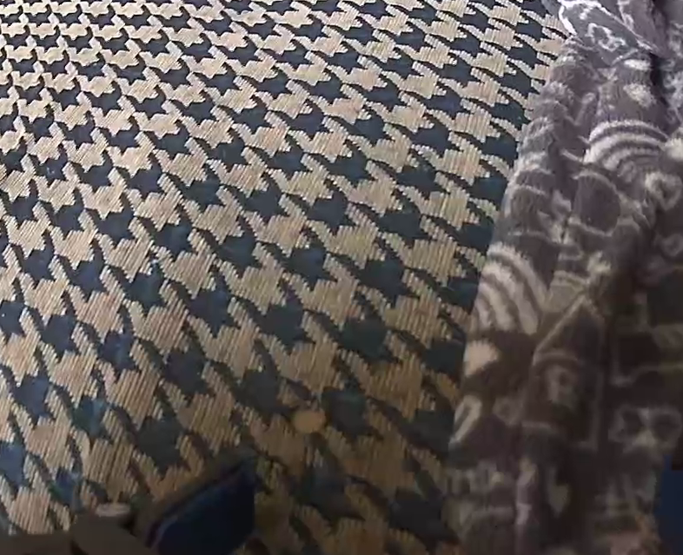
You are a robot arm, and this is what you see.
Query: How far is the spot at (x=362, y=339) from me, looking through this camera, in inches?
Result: ~7.0 in
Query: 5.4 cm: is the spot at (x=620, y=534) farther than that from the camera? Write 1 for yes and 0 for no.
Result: 1
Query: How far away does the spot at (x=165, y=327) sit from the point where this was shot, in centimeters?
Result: ~18.8 cm
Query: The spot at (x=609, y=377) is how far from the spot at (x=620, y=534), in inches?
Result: ~1.6 in
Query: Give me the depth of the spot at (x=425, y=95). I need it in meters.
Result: ~0.244 m
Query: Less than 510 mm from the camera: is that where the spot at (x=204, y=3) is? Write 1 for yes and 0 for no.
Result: 1
